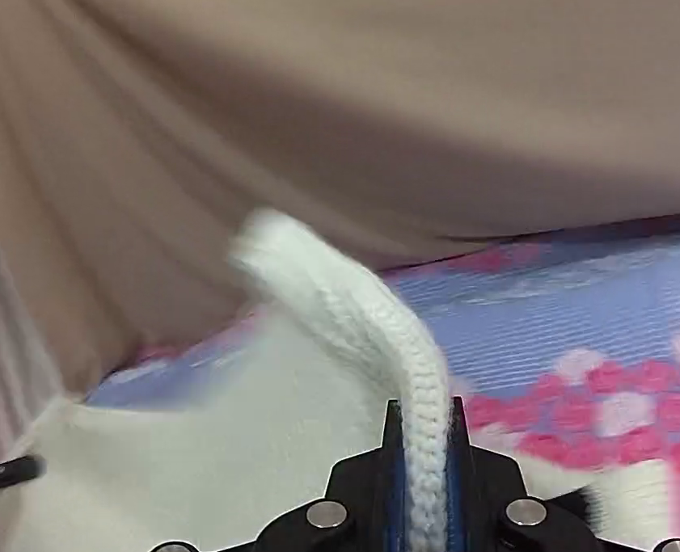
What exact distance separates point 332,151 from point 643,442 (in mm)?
405

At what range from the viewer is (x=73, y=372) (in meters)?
0.816

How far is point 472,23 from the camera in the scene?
363mm

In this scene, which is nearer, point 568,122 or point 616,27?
point 616,27

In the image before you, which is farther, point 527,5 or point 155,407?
point 155,407

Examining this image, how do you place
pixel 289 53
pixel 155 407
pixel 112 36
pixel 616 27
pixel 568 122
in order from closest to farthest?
pixel 616 27 < pixel 568 122 < pixel 289 53 < pixel 112 36 < pixel 155 407

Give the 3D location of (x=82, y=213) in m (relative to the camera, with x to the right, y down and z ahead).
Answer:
(-0.429, -0.103, 0.749)

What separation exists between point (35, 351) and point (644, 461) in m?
0.923

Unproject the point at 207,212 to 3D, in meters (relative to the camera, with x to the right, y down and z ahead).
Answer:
(-0.192, -0.091, 0.704)

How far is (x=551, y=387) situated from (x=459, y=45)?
0.281 meters

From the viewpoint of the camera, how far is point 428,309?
0.528m

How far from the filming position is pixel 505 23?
13.82 inches

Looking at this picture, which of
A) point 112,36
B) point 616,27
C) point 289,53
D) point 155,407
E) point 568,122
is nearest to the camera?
point 616,27

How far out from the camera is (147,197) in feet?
2.317

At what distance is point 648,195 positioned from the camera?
39.1cm

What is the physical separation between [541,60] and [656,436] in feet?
0.964

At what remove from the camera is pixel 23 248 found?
73.2 cm

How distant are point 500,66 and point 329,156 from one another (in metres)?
0.218

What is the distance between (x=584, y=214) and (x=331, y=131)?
0.267m

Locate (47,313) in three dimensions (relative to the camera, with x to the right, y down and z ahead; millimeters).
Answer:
(-517, 59, 774)

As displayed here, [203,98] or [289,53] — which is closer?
[289,53]

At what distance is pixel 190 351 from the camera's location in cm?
79.2

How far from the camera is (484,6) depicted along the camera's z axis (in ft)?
1.155
